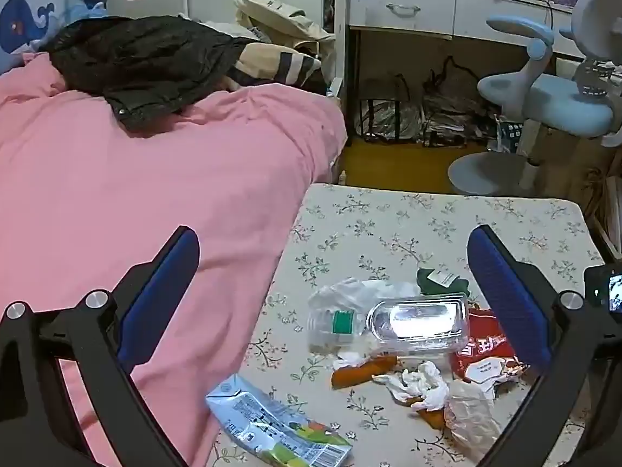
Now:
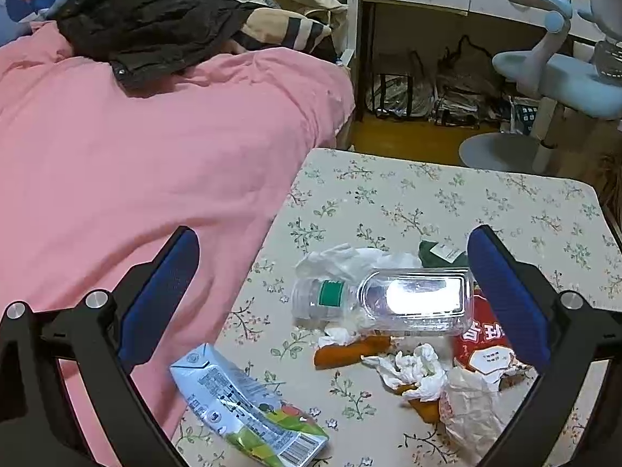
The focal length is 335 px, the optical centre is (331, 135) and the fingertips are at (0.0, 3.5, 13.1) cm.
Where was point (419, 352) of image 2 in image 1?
[422, 369]
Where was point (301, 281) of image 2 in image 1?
[314, 313]
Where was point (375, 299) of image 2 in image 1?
[381, 324]
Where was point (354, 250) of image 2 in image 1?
[360, 283]
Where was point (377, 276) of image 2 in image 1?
[383, 305]
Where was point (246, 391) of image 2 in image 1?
[276, 412]
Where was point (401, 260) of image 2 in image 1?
[402, 288]
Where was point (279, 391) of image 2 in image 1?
[302, 410]
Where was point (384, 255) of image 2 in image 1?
[386, 285]
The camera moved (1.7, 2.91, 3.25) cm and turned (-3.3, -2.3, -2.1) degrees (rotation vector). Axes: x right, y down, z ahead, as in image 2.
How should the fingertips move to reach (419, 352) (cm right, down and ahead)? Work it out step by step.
In image 1: (422, 369)
Lens distortion: too large to triangulate
Depth by eye ≈ 24.0 cm
Right of the camera ≈ 7.6 cm
Down from the camera ≈ 18.9 cm
From the fingertips = (right, down, depth) - fingertips = (7.6, 18.9, 24.0) - (0.0, 3.5, 13.1) = (7.6, 15.4, 10.9) cm
Between the fingers? no
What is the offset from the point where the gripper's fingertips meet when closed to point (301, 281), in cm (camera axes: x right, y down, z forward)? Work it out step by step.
In image 1: (314, 313)
Lens distortion: large, but it mostly cancels out here
With the camera's turn undone = (314, 313) rotated by (3.3, 2.3, 2.1) degrees = (322, 288)
Parallax in x = 322 - 301 = 21 px
Pixels from centre = 322 - 331 = -9 px
Depth = (focal length * move right - pixels from centre * move ahead) / parallax = (335 * 1.7 - (-9) * 3.25) / 21 = (569.5 - (-29.25)) / 21 = 598.75 / 21 = 28.5 cm
Right of the camera ≈ -2.8 cm
Down from the camera ≈ 13.3 cm
From the fingertips = (right, down, depth) - fingertips = (-2.8, 13.3, 28.5) - (0.0, 3.5, 13.1) = (-2.8, 9.8, 15.4) cm
Between the fingers? no
